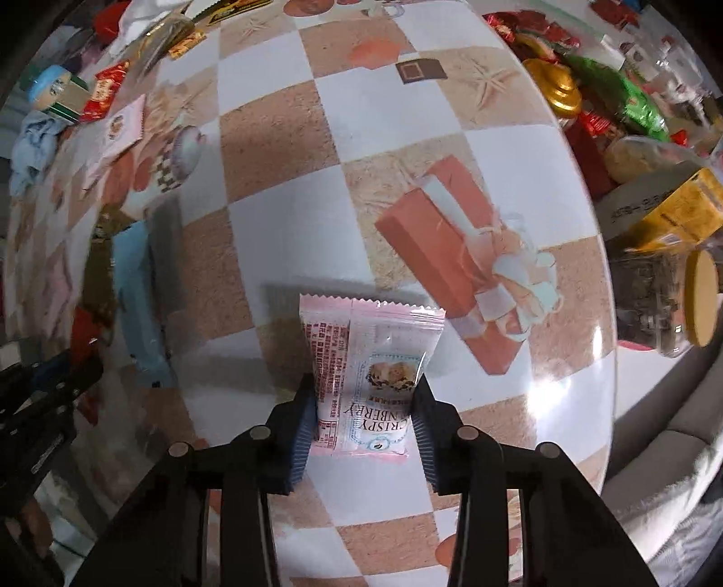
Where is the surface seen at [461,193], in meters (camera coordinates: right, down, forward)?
(0.051, -0.056, 0.129)

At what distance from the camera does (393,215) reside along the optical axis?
0.132 meters

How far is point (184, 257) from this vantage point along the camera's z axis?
140mm

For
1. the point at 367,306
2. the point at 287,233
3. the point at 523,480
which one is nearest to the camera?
the point at 523,480

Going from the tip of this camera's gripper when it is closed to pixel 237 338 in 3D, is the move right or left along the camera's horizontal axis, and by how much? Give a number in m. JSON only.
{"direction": "left", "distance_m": 0.069}

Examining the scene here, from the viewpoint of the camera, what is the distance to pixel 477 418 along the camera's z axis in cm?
13.5

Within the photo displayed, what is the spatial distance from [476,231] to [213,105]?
0.620 feet

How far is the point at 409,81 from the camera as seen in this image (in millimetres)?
125

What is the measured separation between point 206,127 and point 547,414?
0.282m

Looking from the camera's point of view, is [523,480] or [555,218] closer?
[523,480]

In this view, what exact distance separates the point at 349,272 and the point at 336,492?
5.20 inches

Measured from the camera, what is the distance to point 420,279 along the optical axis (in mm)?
133

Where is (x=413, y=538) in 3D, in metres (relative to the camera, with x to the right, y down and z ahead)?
(0.036, 0.165, 0.143)

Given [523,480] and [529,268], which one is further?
[529,268]

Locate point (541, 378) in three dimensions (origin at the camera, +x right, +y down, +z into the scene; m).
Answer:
(0.101, 0.042, 0.131)

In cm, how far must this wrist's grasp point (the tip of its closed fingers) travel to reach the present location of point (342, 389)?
2.1

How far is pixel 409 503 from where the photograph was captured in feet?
0.463

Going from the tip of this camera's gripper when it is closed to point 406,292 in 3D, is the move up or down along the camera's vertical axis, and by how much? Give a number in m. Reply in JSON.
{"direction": "up", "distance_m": 0.042}

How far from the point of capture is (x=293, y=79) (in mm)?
130

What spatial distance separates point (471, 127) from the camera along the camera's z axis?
12.5cm

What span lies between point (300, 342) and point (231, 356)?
42mm

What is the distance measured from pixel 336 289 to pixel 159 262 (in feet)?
0.386

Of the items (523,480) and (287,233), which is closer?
(523,480)

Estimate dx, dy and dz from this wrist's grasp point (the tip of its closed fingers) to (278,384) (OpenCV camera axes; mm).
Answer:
(-46, 7, 11)

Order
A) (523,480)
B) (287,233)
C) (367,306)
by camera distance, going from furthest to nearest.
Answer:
1. (287,233)
2. (367,306)
3. (523,480)

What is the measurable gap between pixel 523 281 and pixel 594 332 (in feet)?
0.212

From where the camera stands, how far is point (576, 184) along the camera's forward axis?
0.123 metres
